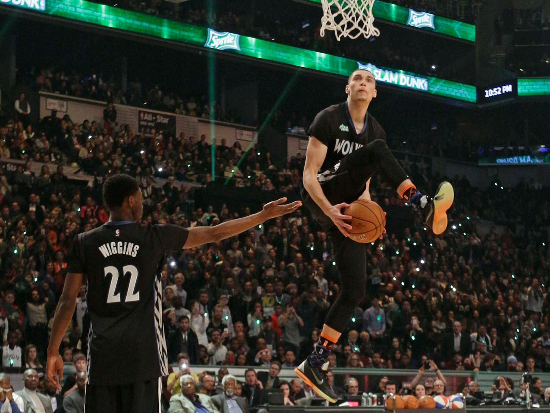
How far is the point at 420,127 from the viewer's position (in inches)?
1416

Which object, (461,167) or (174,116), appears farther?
(461,167)

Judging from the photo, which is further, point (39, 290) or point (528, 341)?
point (528, 341)

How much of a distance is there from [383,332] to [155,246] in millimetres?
13054

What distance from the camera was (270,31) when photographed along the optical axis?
28562mm

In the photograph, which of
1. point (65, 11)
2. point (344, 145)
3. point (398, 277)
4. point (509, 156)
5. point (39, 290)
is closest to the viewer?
point (344, 145)

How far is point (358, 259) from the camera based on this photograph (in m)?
6.32

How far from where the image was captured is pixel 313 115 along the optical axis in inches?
1286

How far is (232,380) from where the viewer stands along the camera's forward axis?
1209cm

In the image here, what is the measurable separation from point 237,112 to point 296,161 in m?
5.83

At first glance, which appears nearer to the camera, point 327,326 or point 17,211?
point 327,326

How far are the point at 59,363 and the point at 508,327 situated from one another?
56.8 feet

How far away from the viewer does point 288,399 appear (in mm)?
12742

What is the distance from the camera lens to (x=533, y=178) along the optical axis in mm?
35406

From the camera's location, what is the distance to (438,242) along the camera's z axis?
78.6 ft

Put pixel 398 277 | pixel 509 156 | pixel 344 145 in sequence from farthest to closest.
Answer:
pixel 509 156 → pixel 398 277 → pixel 344 145

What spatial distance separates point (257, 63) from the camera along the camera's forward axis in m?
28.1

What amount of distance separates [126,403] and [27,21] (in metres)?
22.6

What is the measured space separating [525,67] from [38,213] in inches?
1013

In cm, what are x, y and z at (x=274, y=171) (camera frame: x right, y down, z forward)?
(-2, -112, 2402)

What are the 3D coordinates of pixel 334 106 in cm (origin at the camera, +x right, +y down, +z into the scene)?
(51, -86, 649)

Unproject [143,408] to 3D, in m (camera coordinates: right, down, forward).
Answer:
(-0.85, 1.30, 4.83)

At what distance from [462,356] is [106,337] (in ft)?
47.4
